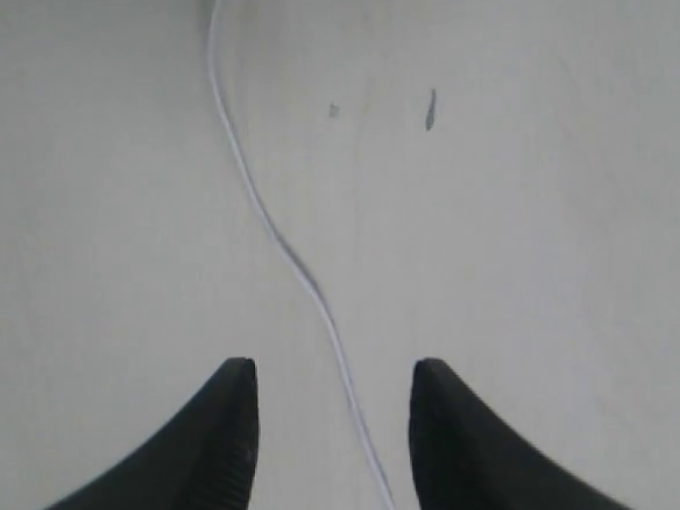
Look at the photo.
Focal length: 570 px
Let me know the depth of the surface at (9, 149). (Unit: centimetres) About 18.1 centimetres
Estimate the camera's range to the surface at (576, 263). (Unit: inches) About 7.3 inches
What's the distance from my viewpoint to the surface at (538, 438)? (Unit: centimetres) About 18.6 centimetres
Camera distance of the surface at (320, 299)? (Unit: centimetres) About 18.4 centimetres
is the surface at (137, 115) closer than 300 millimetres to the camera Yes
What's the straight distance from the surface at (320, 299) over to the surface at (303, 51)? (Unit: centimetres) About 8.0 centimetres
